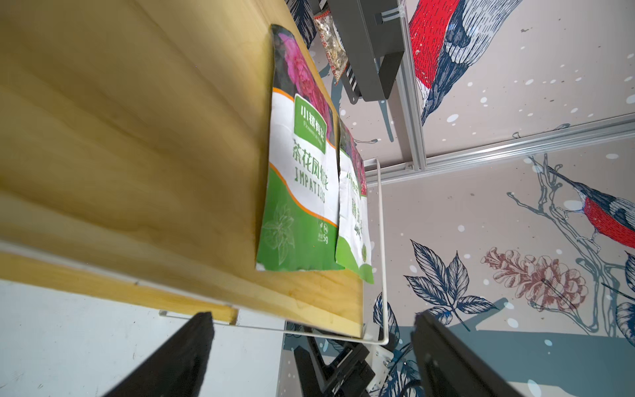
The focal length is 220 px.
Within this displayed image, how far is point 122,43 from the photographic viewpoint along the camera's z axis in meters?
0.067

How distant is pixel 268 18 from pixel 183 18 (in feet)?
0.244

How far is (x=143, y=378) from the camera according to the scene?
6.0cm

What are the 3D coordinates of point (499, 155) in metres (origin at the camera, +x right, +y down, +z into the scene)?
(0.517, -0.098, 0.618)

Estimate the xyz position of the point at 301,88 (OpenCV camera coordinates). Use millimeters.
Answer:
(-8, -69, 155)

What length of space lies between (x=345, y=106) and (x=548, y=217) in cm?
54.4

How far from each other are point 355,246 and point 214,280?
153 mm

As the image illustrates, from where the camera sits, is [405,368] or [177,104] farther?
[405,368]

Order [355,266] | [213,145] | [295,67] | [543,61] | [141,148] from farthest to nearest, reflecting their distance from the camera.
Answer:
[543,61]
[355,266]
[295,67]
[213,145]
[141,148]

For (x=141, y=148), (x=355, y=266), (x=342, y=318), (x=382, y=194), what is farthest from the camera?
(x=382, y=194)

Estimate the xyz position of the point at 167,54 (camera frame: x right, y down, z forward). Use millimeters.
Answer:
(-52, -46, 79)

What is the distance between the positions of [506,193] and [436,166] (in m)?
0.181

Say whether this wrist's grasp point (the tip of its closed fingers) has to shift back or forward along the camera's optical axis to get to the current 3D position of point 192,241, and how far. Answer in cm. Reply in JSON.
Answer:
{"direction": "back", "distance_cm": 1.7}

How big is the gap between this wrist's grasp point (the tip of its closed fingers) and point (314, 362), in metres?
0.219

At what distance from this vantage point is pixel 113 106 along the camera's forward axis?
6.3 centimetres

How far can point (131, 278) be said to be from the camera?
62 mm

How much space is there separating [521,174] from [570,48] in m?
0.273

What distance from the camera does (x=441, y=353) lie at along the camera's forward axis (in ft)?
0.250

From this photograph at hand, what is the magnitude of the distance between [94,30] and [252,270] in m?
0.091

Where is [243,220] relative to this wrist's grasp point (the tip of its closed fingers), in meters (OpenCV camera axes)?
(-0.032, -0.039, 0.006)

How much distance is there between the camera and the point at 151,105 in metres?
0.072

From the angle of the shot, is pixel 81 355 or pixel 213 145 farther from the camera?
pixel 81 355

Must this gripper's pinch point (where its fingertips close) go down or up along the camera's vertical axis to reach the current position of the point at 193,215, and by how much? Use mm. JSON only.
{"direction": "up", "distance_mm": 43}

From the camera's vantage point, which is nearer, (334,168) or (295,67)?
(295,67)

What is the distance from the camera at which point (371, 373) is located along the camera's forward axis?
270 millimetres

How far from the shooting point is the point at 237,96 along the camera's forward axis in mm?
108

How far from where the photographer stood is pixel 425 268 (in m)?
0.597
